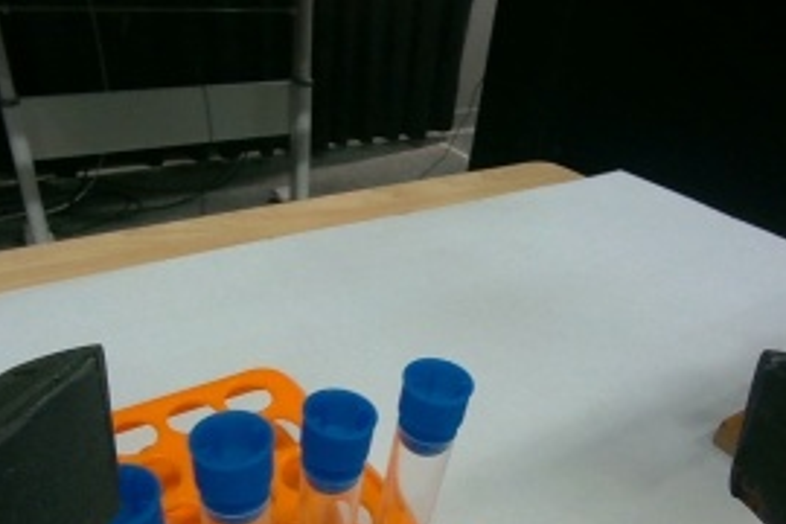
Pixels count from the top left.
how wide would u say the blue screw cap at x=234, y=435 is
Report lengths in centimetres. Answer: Around 1.4 centimetres, I'd say.
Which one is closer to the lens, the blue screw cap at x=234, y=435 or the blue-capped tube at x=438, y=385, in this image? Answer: The blue screw cap, it seems.
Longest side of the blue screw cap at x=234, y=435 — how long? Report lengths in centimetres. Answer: Probably 2.2 centimetres.
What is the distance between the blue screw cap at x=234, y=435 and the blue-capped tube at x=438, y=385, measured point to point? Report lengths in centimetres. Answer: Approximately 4.8 centimetres.
